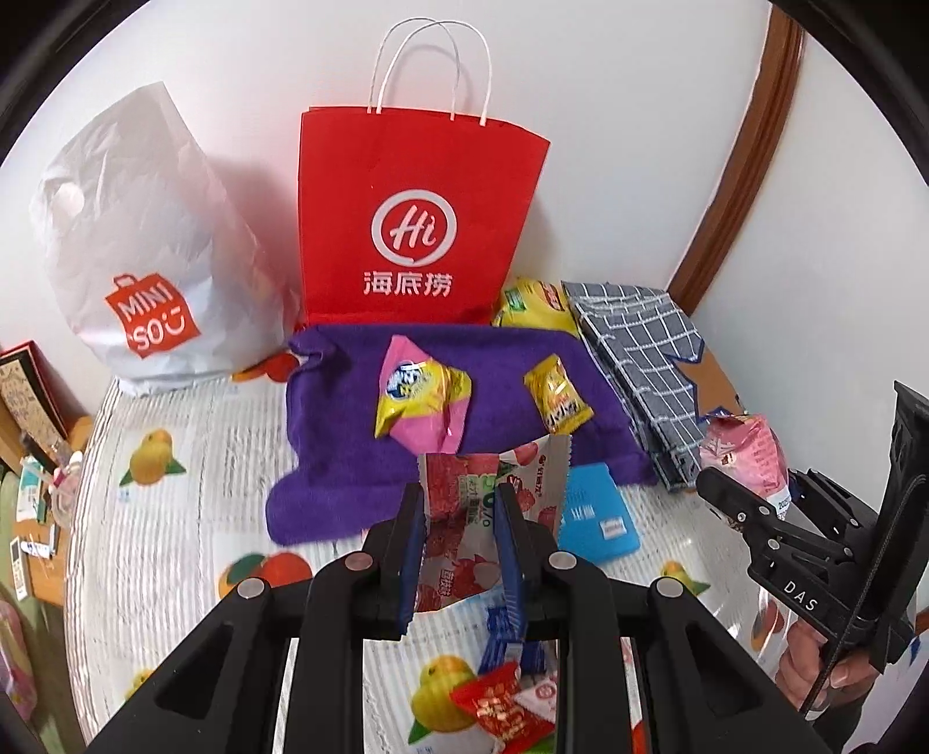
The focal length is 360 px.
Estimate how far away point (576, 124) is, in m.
0.343
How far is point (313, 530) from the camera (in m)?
0.250
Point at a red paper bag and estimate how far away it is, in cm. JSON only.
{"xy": [414, 202], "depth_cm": 29.4}
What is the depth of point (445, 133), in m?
0.243
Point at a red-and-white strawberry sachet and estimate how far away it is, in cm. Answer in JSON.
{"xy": [459, 558], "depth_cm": 11.9}
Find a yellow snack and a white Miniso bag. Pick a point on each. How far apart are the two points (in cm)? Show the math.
Yellow snack: pixel (562, 409), depth: about 36.6 cm
White Miniso bag: pixel (166, 281), depth: about 21.9 cm
Gap in the image plane: about 38.2 cm
Depth gap = 36.6 - 21.9 = 14.7 cm
Straight-line distance = sqrt(gap in the image plane^2 + depth gap^2) = sqrt(38.2^2 + 14.7^2) = 40.9 cm
